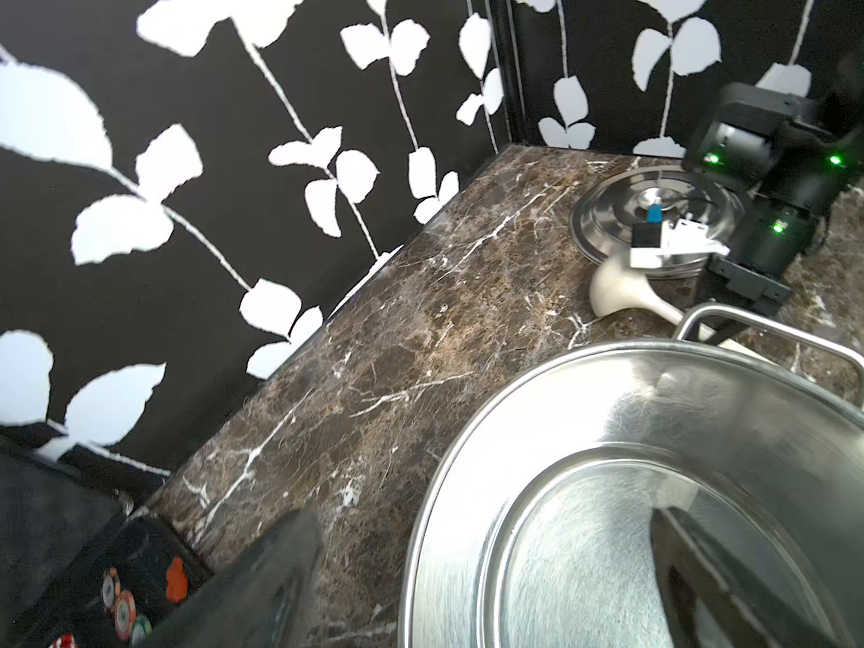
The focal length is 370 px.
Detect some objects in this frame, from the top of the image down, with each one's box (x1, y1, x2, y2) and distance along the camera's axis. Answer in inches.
white ladle: [589, 254, 771, 362]; 17.2 in
orange plastic piece: [166, 557, 188, 603]; 14.2 in
poker chip: [100, 568, 121, 612]; 14.7 in
poker chip: [113, 590, 137, 641]; 13.9 in

